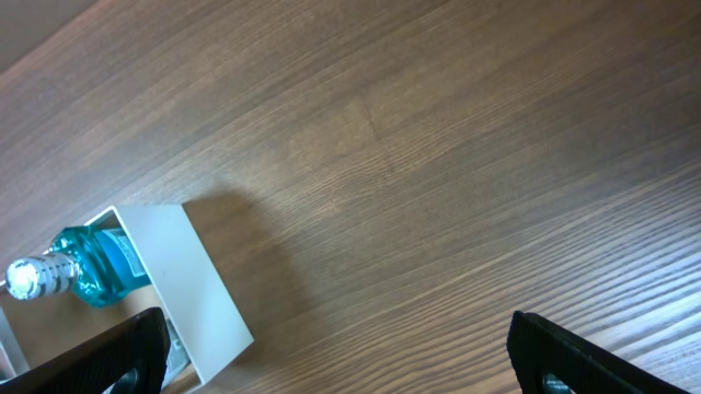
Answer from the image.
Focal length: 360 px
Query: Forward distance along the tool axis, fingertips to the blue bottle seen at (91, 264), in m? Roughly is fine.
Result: Roughly 0.18 m.
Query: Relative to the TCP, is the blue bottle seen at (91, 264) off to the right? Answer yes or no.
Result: no
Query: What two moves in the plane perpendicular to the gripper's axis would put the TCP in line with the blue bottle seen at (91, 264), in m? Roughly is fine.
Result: Left by 0.22 m, down by 0.11 m.
